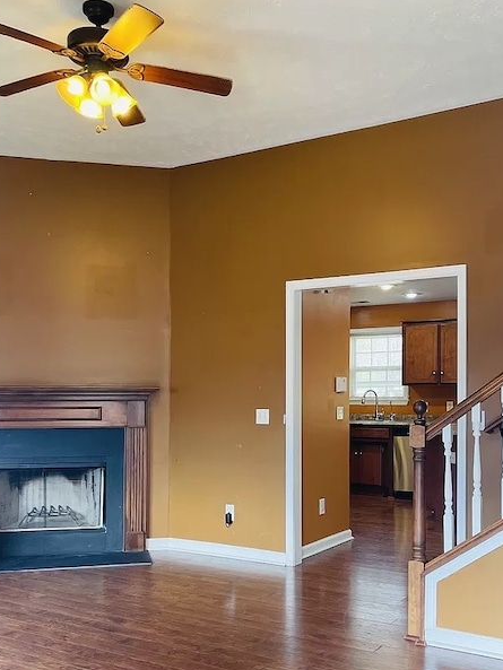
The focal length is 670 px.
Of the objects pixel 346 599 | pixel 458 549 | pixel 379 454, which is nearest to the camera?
pixel 458 549

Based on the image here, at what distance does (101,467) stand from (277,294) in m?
1.97

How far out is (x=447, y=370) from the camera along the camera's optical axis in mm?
8161

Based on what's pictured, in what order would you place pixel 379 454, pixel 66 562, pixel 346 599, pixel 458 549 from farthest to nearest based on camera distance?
pixel 379 454 → pixel 66 562 → pixel 346 599 → pixel 458 549

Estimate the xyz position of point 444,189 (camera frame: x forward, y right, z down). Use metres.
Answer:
(4.43, 1.26, -0.94)

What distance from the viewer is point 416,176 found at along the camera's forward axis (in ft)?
14.9

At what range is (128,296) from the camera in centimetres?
548

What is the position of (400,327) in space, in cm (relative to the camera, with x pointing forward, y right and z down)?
(883, 197, -10)

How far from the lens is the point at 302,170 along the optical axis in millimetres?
5068

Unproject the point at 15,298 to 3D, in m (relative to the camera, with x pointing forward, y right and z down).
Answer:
(5.25, -1.84, -0.28)

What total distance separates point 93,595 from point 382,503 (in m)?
4.26

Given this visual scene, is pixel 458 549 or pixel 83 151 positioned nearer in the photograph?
pixel 458 549

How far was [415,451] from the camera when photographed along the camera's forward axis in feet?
11.4

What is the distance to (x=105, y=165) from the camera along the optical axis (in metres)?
5.50

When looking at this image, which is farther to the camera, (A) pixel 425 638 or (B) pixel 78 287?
(B) pixel 78 287

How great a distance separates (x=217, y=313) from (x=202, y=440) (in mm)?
1025

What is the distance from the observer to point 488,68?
3855 millimetres

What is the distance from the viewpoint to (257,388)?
515 centimetres

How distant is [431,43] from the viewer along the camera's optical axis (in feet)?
11.8

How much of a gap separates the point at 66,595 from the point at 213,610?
101cm

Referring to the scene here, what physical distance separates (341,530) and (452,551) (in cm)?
247

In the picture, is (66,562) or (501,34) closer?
(501,34)

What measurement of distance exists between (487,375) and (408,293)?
3.83 metres
